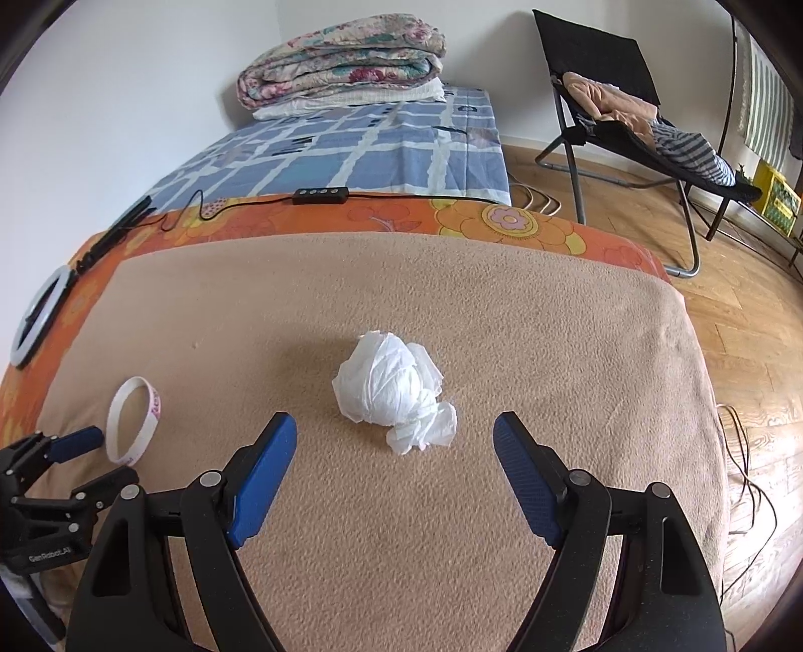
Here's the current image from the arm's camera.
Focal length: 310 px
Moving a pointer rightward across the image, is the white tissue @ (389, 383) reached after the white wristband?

yes

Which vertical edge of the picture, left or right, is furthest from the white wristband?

right

